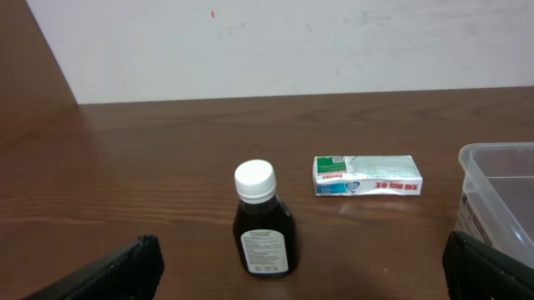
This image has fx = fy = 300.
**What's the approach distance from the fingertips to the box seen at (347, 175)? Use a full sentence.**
The forward distance from the fingertips along the approach axis to the box seen at (347, 175) is 21.4 cm.

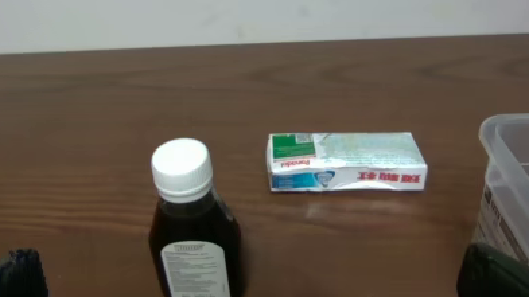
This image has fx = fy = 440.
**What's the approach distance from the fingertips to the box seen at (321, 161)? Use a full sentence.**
The forward distance from the fingertips along the approach axis to the box seen at (321, 161) is 21.4 cm.

